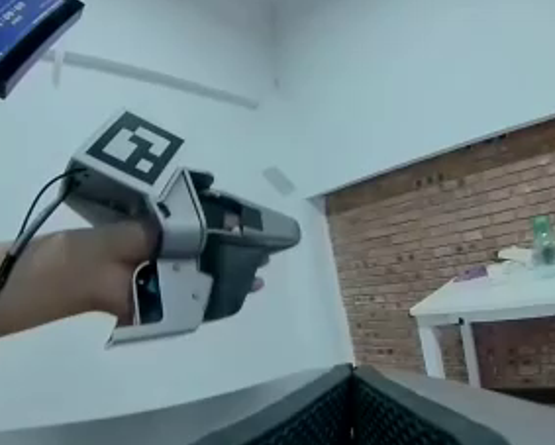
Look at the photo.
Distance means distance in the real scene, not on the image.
The straight-line distance between the spot at column 457, row 134 and the spot at column 181, row 259 is 1.4 m.
The spot at column 457, row 134 sits 1.2 m from the camera.
The distance of the spot at column 132, row 24 from the spot at column 412, row 195 is about 1.9 m.
Depth comparison of the spot at column 181, row 259 and the spot at column 132, row 24: the farther is the spot at column 132, row 24.
